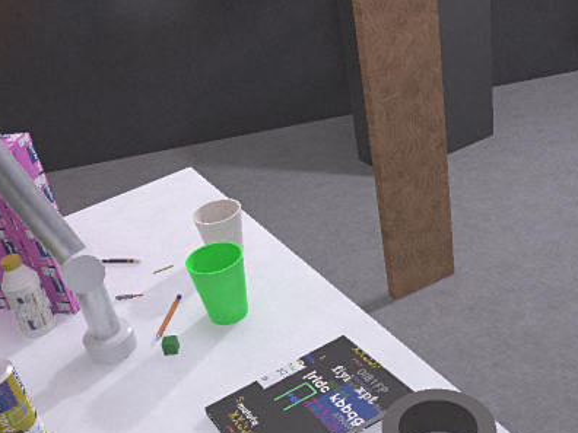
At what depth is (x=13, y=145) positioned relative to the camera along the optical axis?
971mm

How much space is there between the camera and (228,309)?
989 mm

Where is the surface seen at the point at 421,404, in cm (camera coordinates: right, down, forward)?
(13.8, 19.9, 75.3)

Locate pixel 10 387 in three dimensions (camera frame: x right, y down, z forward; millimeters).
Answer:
(-322, 198, 776)

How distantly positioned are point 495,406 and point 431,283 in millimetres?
586

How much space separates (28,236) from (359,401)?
0.557 meters

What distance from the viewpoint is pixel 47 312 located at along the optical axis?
3.477ft

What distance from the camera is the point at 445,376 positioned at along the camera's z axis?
2041 millimetres

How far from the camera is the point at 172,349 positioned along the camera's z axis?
37.83 inches

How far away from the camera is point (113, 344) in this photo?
955 mm

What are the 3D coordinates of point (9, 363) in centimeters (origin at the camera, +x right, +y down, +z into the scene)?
(-32.8, 17.3, 78.8)

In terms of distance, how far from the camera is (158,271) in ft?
3.829

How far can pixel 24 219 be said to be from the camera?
0.856 meters

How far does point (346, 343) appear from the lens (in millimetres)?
910
